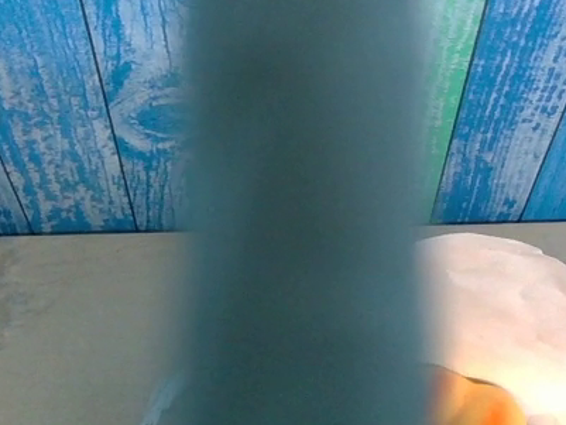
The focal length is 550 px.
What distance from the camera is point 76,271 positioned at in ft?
1.596

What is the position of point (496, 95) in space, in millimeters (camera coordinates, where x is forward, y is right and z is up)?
(440, 177, 97)

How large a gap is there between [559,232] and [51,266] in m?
0.467

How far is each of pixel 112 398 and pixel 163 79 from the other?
0.237 m

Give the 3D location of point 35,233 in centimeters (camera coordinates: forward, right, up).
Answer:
(53.8, -22.9, -1.9)

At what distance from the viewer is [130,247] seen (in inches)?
19.85

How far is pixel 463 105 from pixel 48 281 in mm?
377

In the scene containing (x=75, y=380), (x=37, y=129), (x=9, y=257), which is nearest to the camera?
(x=75, y=380)

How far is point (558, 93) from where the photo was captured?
0.439 m

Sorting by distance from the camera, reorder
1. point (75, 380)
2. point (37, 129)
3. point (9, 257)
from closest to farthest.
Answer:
point (75, 380) → point (37, 129) → point (9, 257)

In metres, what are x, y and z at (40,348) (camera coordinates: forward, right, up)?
(0.438, -0.183, -0.103)

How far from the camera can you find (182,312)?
1.503 ft

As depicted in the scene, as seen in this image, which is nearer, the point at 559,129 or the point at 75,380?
the point at 75,380

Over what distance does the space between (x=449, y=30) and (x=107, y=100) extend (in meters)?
0.268

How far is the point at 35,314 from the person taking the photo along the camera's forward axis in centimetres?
45.9

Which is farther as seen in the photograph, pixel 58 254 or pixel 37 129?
pixel 58 254

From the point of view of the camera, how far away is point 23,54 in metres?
0.410

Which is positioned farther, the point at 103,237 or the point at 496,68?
the point at 103,237

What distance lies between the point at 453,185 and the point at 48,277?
0.367 meters

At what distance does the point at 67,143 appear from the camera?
46.7 centimetres

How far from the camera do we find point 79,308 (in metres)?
0.461

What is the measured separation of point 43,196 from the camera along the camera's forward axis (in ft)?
1.661

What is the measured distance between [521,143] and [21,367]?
44.6 cm
